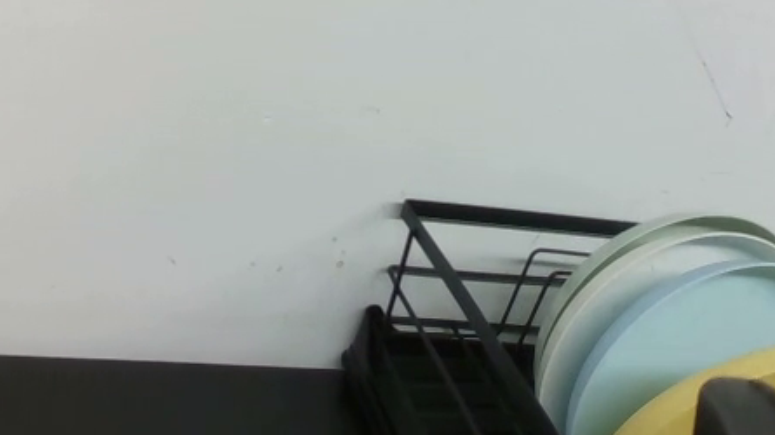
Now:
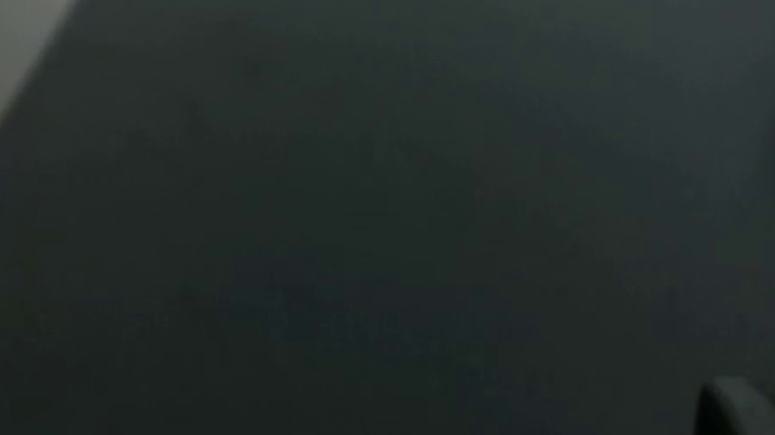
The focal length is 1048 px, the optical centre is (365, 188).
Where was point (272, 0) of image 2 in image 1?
out of view
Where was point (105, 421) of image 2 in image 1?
out of view
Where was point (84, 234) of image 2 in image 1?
out of view
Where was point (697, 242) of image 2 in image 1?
out of view
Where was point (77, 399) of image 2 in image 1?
out of view
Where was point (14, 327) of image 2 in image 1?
out of view
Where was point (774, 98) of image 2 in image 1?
out of view
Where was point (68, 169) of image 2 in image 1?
out of view
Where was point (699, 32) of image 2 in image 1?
out of view
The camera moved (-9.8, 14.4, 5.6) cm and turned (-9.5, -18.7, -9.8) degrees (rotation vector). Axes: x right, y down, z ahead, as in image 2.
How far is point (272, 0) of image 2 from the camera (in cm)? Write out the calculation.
In image 1: out of view, so can't triangulate
Depth ≈ 49.1 cm
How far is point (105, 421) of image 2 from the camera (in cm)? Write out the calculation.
In image 1: out of view, so can't triangulate
Depth ≈ 29.5 cm
